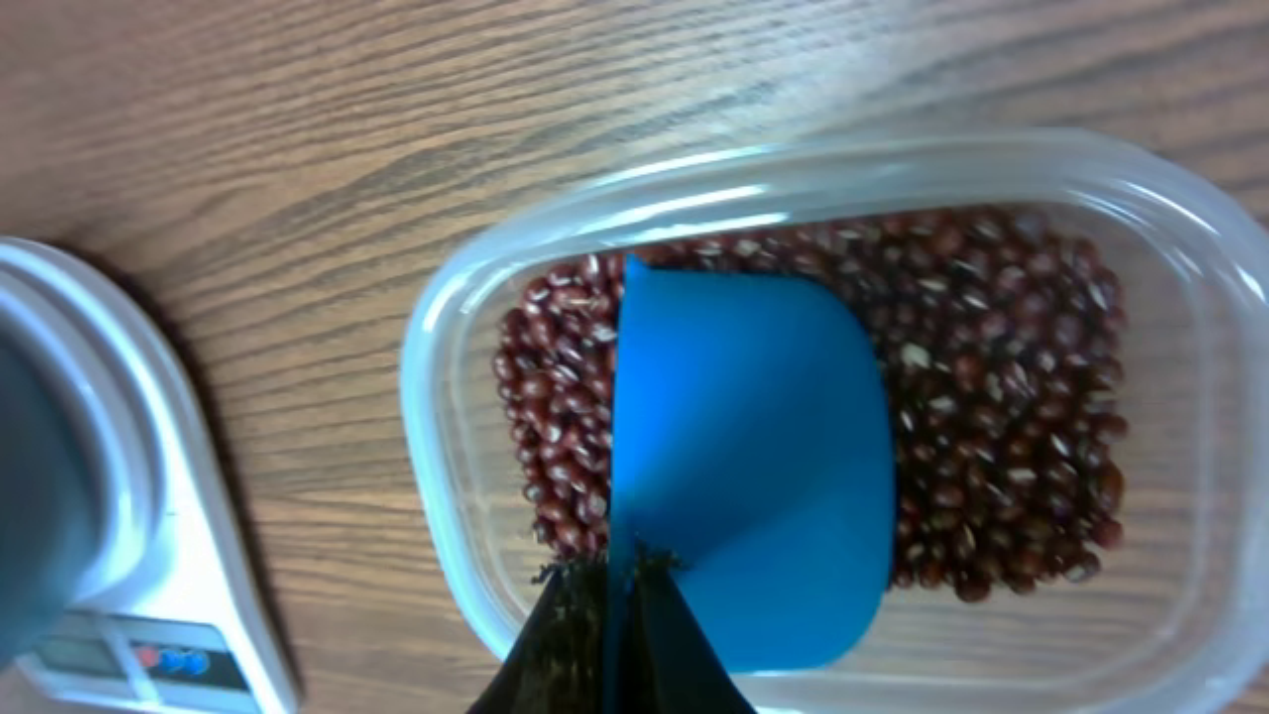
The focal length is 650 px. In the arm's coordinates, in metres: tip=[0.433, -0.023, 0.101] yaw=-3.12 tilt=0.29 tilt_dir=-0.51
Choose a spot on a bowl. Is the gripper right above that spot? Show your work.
Bowl: at (1143, 641)
Where the gripper would land: (718, 374)
Gap right in the picture ≈ 0.124 m
Gap up in the picture ≈ -0.069 m
Picture right, in the arm's axes = (cos(yaw), sin(yaw)) = (cos(-3.12), sin(-3.12)) = (-1.000, -0.022)
Picture up, in the arm's axes = (-sin(yaw), cos(yaw)) = (0.022, -1.000)
Move = gap right · picture right + gap up · picture up = 0.124 · (-1.000, -0.022) + (-0.069) · (0.022, -1.000) = (-0.126, 0.066) m
Goal = tip + move = (0.433, -0.023) + (-0.126, 0.066) = (0.307, 0.043) m
Distance to move = √((-0.126)² + 0.066²) = 0.142 m
Lined up (within 0.02 m)? 0.142 ≥ 0.02, so no
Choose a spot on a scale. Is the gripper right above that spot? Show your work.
Scale: at (161, 645)
Where the gripper would land: (718, 374)
Gap right in the picture ≈ -0.234 m
Gap up in the picture ≈ -0.141 m
Picture right, in the arm's axes = (cos(yaw), sin(yaw)) = (cos(-3.12), sin(-3.12)) = (-1.000, -0.022)
Picture up, in the arm's axes = (-sin(yaw), cos(yaw)) = (0.022, -1.000)
Move = gap right · picture right + gap up · picture up = -0.234 · (-1.000, -0.022) + (-0.141) · (0.022, -1.000) = (0.231, 0.146) m
Goal = tip + move = (0.433, -0.023) + (0.231, 0.146) = (0.664, 0.123) m
Distance to move = √(0.231² + 0.146²) = 0.273 m
Lined up (within 0.02 m)? 0.273 ≥ 0.02, so no
